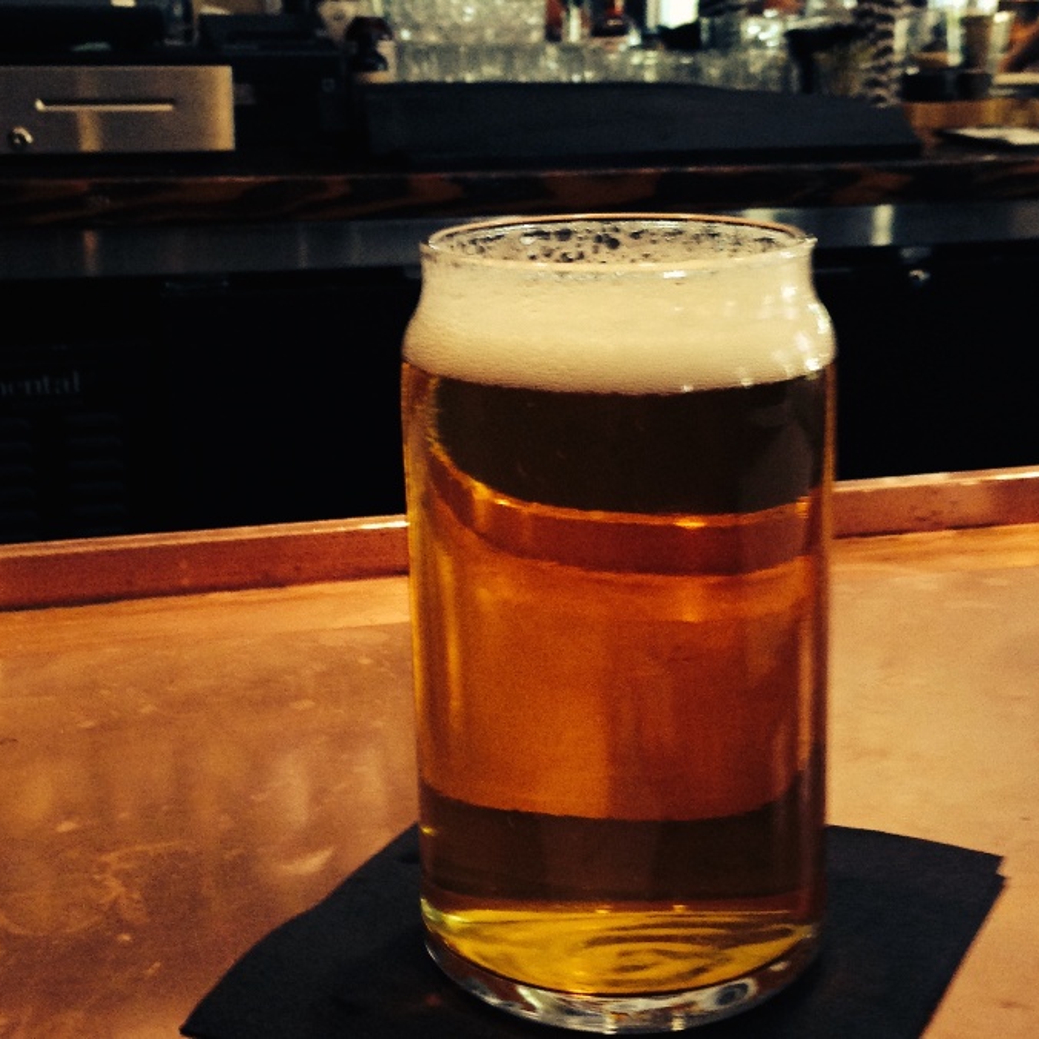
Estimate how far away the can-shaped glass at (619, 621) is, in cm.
40.2
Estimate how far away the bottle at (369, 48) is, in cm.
249.6
